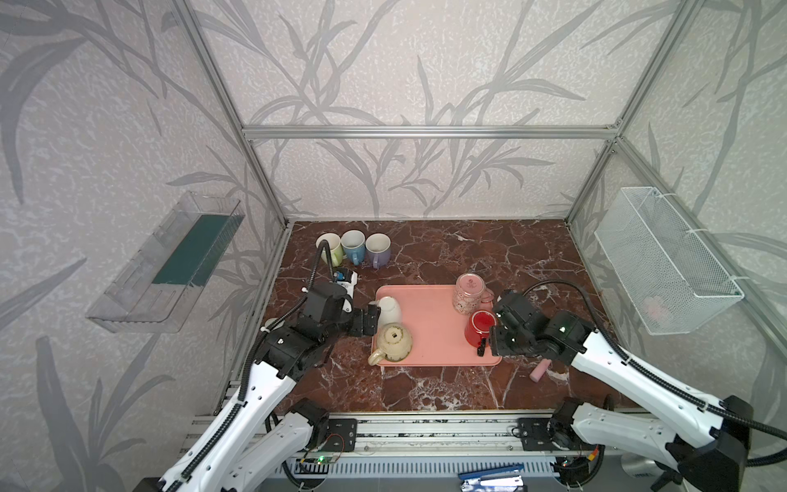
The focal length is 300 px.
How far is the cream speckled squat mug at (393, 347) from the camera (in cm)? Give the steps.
Opposite edges: (377, 341), (409, 353)
Real size ≈ 9.4 cm
Apparent size = √((409 - 377)² + (353 - 341)²) = 34 px
Depth = focal length · real size / apparent size = 300 · 9.4 / 34 = 82.9 cm
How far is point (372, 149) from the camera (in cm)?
104.2
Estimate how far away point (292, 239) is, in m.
1.181
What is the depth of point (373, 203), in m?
1.224
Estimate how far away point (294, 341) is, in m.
0.494
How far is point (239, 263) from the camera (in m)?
0.999
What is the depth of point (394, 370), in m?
0.860
